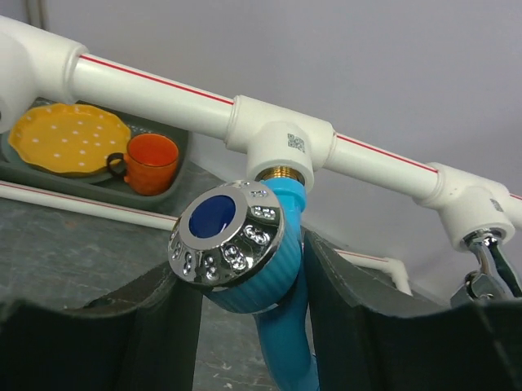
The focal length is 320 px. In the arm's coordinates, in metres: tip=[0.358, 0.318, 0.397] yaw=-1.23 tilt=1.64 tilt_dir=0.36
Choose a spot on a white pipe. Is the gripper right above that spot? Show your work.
White pipe: at (115, 85)
Spot straight below the gripper: below the image
Offset right in the image ~ -0.082 m
Offset up in the image ~ 0.065 m
Image right, in the arm's axes = (cos(yaw), sin(yaw)) = (cos(-1.23), sin(-1.23)) = (0.334, -0.942)
Image up, in the arm's axes = (-sin(yaw), cos(yaw)) = (0.942, 0.334)
Move = offset right * image right + offset up * image up = -0.082 * (0.334, -0.942) + 0.065 * (0.942, 0.334) = (0.034, 0.099) m
Target = tip + move = (0.358, 0.318) + (0.034, 0.099) = (0.392, 0.417) m
Length of the move = sqrt(0.034**2 + 0.099**2) = 0.105 m
Lined up (within 0.02 m)? 0.105 >= 0.02, so no
